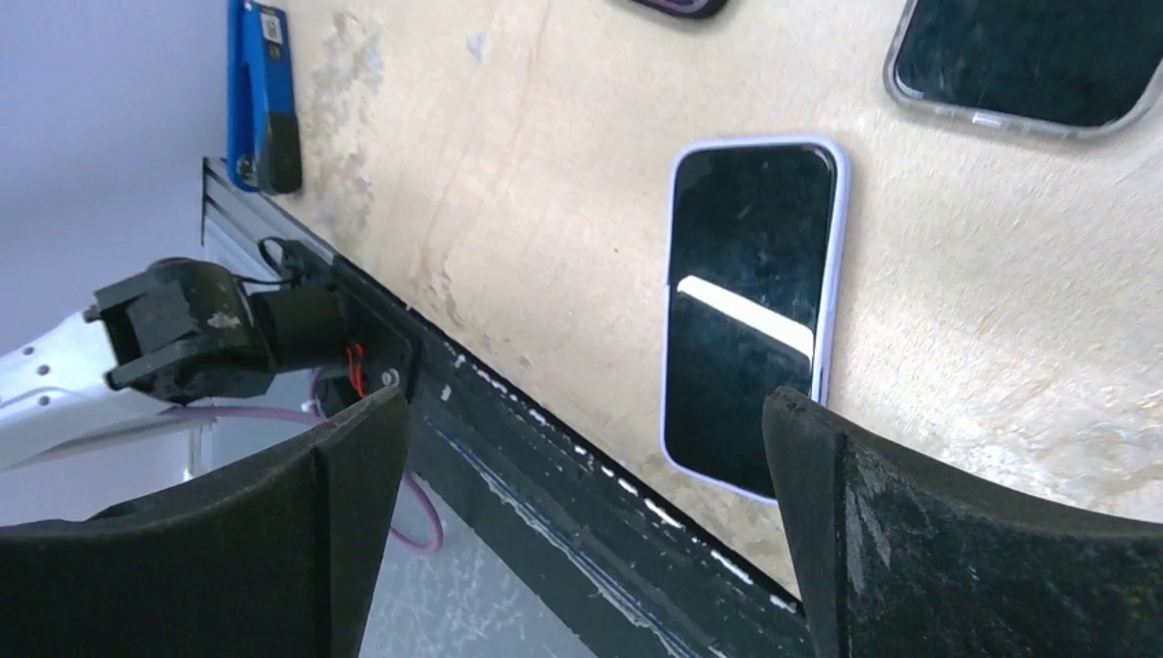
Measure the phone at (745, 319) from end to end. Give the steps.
True size ~ 15.0 cm
Edges: (727, 486), (765, 138)
Size in the image = sqrt((765 - 727)**2 + (486 - 138)**2) = 350 px
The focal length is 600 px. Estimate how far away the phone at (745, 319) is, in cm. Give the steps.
Depth = focal length * true size / size in the image = 600 * 15.0 / 350 = 25.7 cm
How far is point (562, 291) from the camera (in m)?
0.331
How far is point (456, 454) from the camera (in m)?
0.407
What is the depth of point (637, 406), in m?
0.311
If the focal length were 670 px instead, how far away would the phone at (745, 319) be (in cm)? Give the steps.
Depth = focal length * true size / size in the image = 670 * 15.0 / 350 = 28.7 cm
